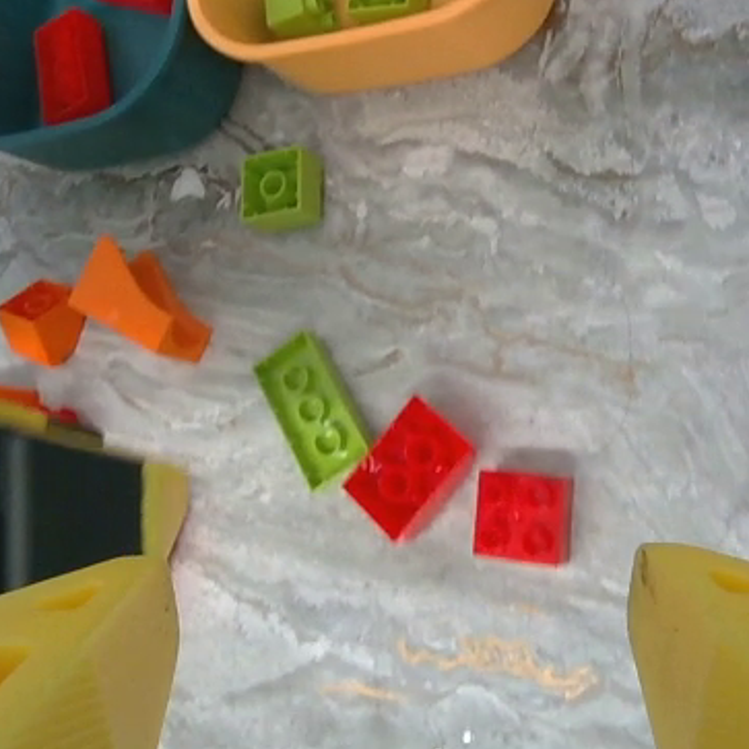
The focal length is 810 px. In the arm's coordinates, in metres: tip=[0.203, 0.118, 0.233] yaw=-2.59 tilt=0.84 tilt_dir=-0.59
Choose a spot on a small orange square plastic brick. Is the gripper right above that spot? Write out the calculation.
Small orange square plastic brick: pixel (40, 322)
Going straight down, the gripper lands at: (663, 548)
Offset right in the image: about -0.282 m
Offset up in the image: about 0.110 m
Image right, in the arm's axes = (cos(yaw), sin(yaw)) = (cos(-2.59), sin(-2.59)) = (-0.852, -0.524)
Image up, in the arm's axes = (-sin(yaw), cos(yaw)) = (0.524, -0.852)
Move = offset right * image right + offset up * image up = -0.282 * (-0.852, -0.524) + 0.110 * (0.524, -0.852) = (0.298, 0.054) m
Goal = tip + move = (0.203, 0.118) + (0.298, 0.054) = (0.501, 0.172) m
Distance to move = sqrt(0.298^2 + 0.054^2) = 0.303 m
Lined up (within 0.02 m)? 0.303 >= 0.02, so no
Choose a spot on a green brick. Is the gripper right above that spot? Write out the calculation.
Green brick: pixel (310, 401)
Going straight down, the gripper lands at: (663, 548)
Offset right in the image: about -0.139 m
Offset up in the image: about 0.063 m
Image right, in the arm's axes = (cos(yaw), sin(yaw)) = (cos(-2.59), sin(-2.59)) = (-0.852, -0.524)
Image up, in the arm's axes = (-sin(yaw), cos(yaw)) = (0.524, -0.852)
Move = offset right * image right + offset up * image up = -0.139 * (-0.852, -0.524) + 0.063 * (0.524, -0.852) = (0.151, 0.019) m
Goal = tip + move = (0.203, 0.118) + (0.151, 0.019) = (0.354, 0.137) m
Distance to move = sqrt(0.151^2 + 0.019^2) = 0.152 m
Lined up (within 0.02 m)? 0.152 >= 0.02, so no
